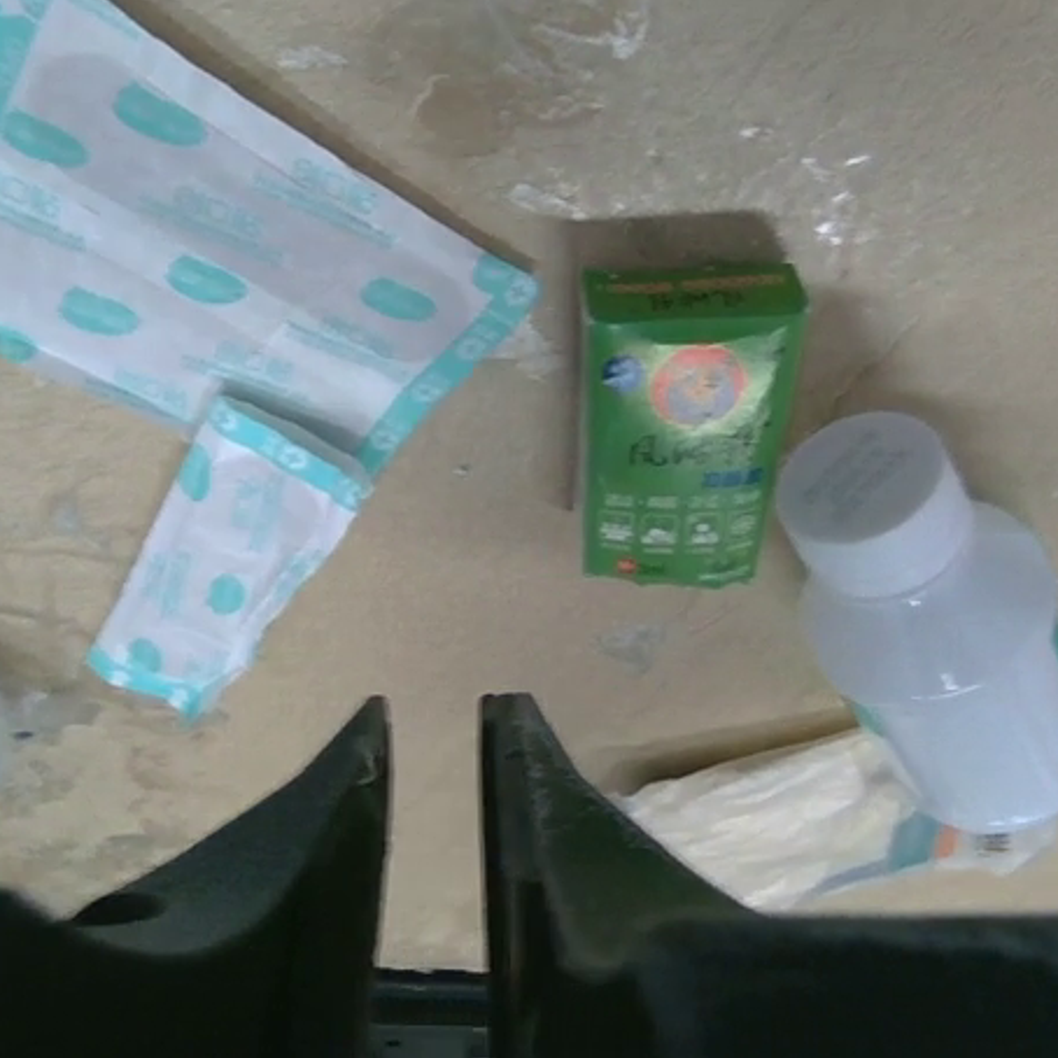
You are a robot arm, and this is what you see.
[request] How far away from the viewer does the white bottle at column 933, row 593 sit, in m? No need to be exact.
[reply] Depth: 0.17 m.
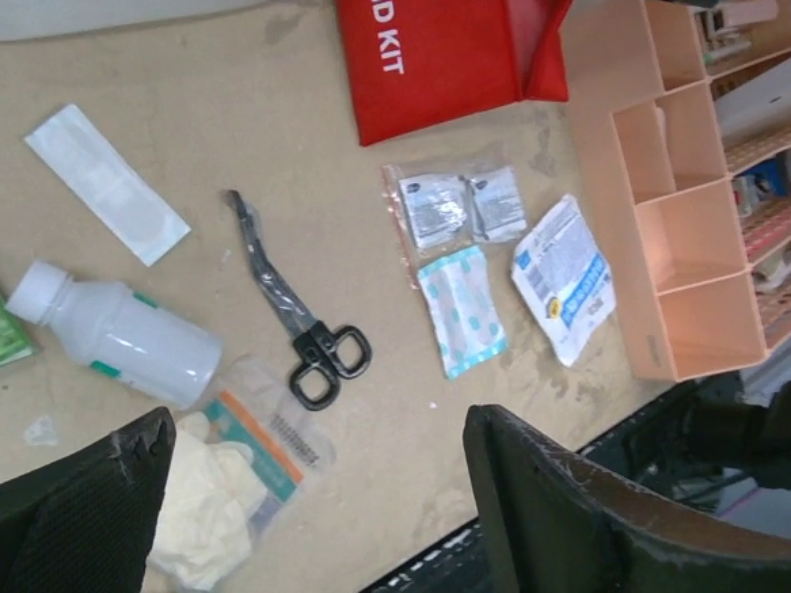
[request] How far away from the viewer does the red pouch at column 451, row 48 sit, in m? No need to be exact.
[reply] Depth: 0.36 m.
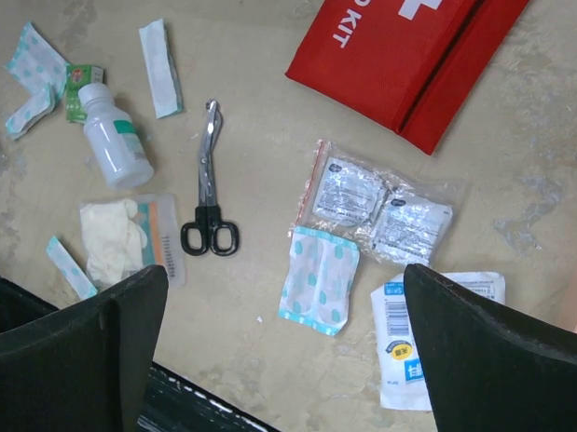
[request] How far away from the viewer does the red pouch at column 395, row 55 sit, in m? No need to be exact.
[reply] Depth: 0.30 m.
